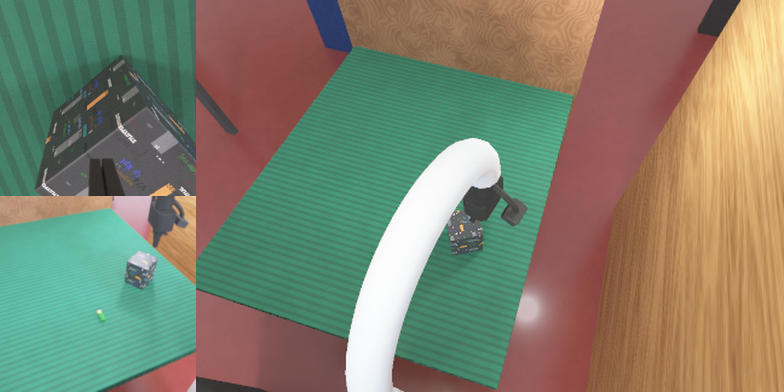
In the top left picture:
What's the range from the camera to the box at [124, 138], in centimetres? approx. 12.9 cm
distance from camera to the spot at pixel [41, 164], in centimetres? approx. 16.2 cm
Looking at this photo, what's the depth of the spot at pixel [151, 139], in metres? approx. 0.130 m
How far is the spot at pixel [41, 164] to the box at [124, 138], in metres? approx. 0.062 m
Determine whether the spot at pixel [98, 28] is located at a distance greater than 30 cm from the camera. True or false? false
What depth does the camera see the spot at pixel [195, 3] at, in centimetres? approx. 19.7 cm
